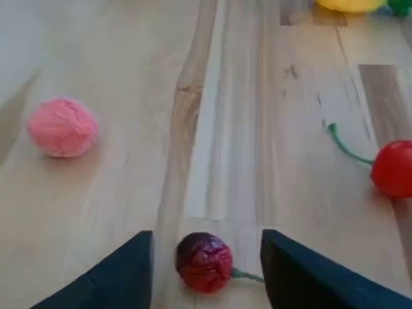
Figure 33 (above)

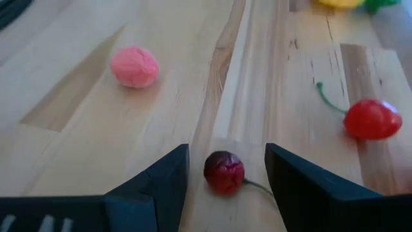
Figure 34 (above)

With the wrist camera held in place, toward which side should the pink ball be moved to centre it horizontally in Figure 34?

Right.

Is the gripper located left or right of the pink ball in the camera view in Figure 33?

Right.

